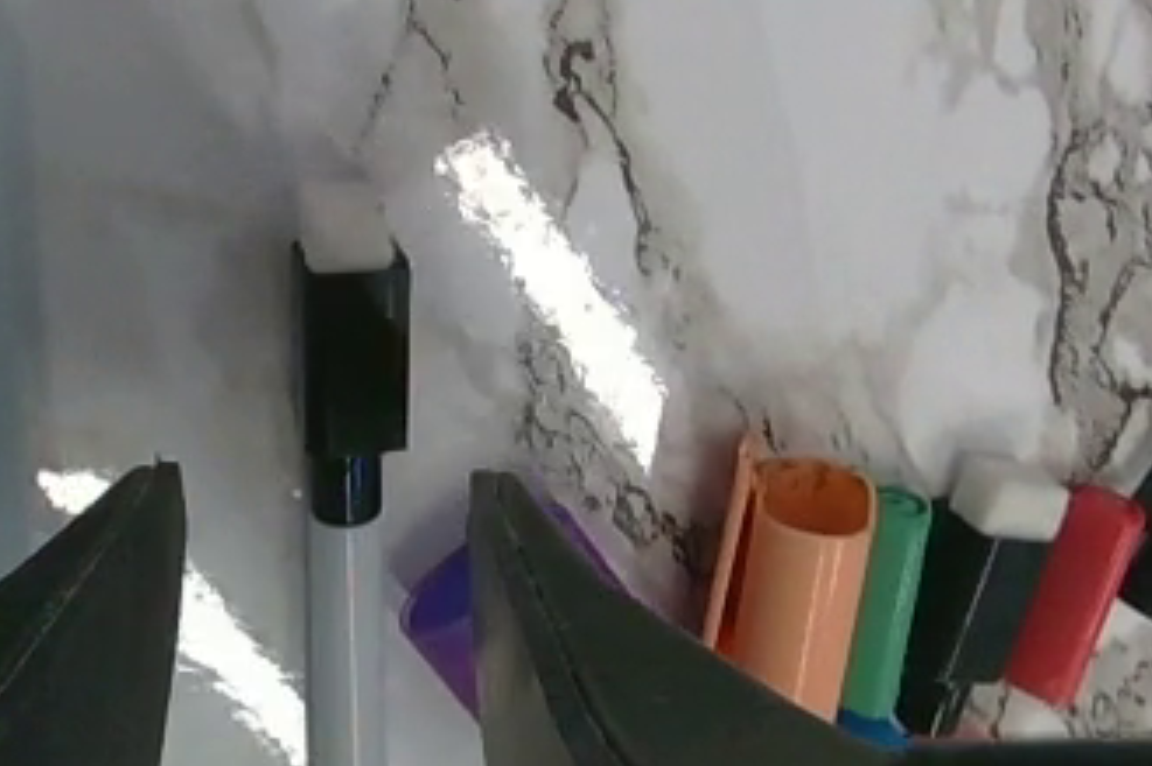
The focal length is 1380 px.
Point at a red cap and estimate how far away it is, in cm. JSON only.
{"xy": [1101, 526], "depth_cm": 18.7}
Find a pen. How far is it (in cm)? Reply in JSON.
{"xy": [355, 281], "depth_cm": 15.0}
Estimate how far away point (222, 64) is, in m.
0.153
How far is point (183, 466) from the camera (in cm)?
16.9
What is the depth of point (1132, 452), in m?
0.196
